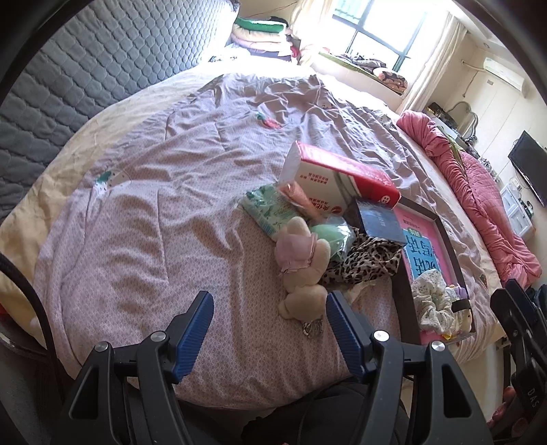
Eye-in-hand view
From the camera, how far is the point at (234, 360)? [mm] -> 171 millimetres
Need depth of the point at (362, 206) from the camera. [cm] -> 26.4 centimetres
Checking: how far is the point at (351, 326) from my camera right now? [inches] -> 3.2 inches
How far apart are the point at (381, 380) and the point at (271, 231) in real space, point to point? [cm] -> 20.7 centimetres
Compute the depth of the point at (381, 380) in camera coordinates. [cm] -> 4.9 centimetres
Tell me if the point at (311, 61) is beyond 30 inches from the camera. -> yep
